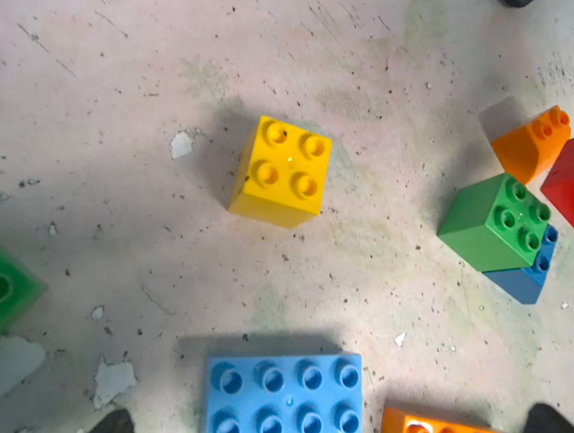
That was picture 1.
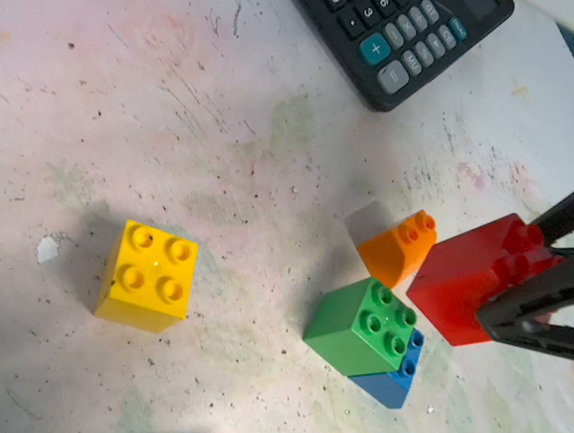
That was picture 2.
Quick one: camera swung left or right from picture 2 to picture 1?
left
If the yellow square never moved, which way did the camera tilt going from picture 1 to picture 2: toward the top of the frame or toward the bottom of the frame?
toward the top of the frame
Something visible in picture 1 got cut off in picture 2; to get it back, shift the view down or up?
down
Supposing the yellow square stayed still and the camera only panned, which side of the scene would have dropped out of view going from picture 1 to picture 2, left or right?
left
